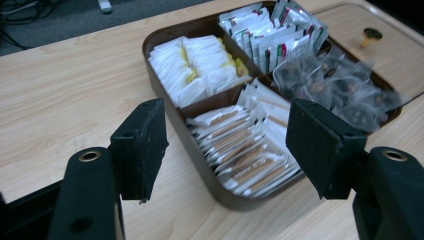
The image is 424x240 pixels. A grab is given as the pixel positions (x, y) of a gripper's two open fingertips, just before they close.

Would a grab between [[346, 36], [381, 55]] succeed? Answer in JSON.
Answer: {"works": true}

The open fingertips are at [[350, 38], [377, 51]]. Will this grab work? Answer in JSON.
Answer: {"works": true}

